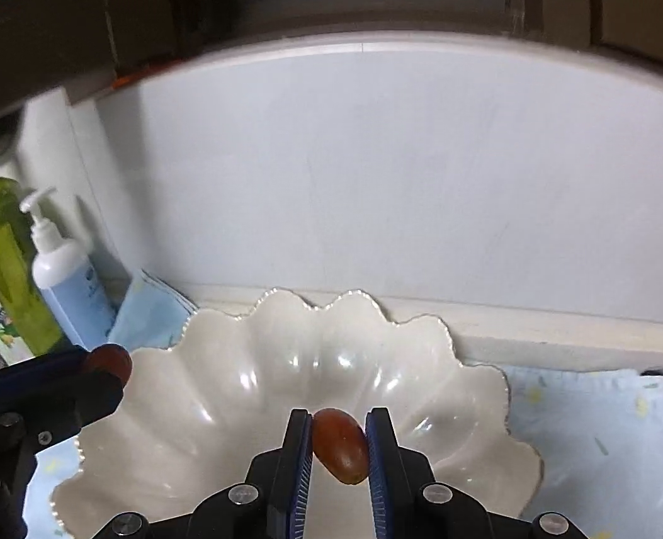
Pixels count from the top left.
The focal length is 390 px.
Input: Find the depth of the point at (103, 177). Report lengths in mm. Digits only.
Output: 295
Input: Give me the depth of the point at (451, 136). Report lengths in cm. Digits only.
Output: 22.0
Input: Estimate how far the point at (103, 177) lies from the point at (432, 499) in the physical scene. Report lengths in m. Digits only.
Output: 0.344
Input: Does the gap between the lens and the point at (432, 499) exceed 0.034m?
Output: yes
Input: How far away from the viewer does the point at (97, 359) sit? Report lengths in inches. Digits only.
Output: 5.0
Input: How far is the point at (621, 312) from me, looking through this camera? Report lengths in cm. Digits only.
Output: 25.2
